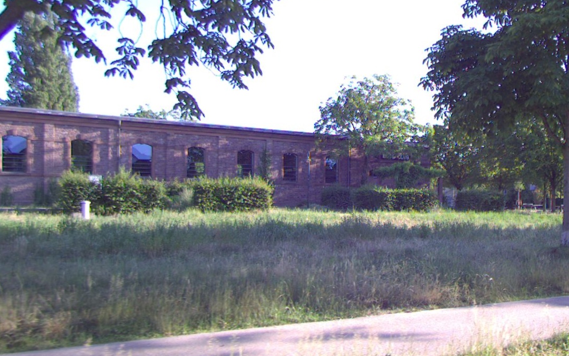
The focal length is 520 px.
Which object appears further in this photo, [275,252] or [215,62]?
[215,62]

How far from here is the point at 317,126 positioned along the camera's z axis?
48.2 meters

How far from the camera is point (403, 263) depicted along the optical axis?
7269 millimetres

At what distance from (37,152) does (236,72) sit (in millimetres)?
36184

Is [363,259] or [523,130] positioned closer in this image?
[363,259]

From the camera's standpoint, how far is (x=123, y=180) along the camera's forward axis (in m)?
30.1

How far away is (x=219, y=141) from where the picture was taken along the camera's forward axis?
152 ft

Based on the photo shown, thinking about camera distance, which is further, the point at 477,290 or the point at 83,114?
the point at 83,114

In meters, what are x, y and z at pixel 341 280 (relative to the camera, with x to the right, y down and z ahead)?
(0.75, 1.30, 6.77)

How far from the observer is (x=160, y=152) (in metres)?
44.8

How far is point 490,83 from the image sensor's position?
11.2 metres

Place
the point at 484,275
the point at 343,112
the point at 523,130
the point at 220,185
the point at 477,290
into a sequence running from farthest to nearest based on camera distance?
the point at 343,112
the point at 523,130
the point at 220,185
the point at 484,275
the point at 477,290

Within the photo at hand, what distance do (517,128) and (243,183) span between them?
2581 cm

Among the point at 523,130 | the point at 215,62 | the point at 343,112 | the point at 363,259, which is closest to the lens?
the point at 363,259

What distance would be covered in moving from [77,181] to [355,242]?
75.5 ft

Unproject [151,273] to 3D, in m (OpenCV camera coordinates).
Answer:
(-1.56, 1.12, 6.55)

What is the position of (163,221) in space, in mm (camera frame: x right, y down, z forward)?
(-2443, 872, 11248)

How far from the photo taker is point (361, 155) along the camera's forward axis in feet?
160

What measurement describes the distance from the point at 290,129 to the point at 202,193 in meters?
18.8

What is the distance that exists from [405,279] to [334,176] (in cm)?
3694

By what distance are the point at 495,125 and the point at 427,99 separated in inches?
95.1

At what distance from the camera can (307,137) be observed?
49459mm

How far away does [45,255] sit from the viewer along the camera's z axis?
7.13 m
